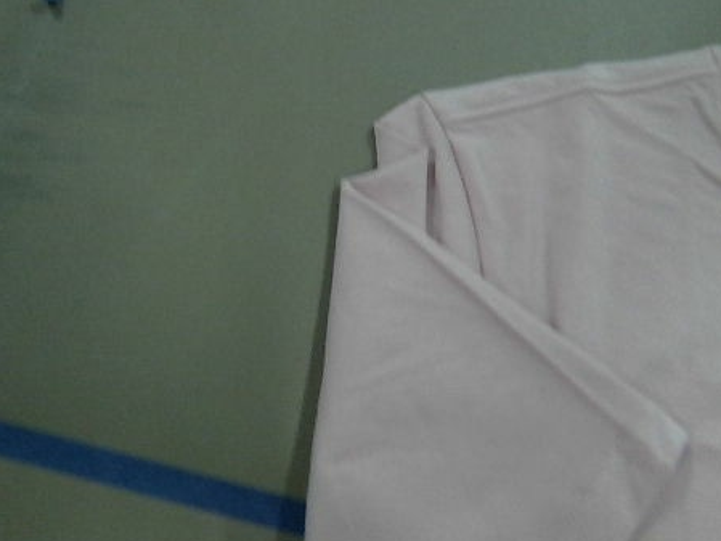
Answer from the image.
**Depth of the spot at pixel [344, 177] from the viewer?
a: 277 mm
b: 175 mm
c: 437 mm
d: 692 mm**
a

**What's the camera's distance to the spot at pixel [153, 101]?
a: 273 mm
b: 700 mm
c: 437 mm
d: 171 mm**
a

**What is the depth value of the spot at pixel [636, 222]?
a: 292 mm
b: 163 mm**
a

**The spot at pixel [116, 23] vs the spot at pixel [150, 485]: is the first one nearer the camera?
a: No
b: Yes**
a

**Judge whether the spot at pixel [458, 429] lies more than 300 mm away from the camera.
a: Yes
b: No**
b

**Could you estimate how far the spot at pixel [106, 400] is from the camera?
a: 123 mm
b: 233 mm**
b

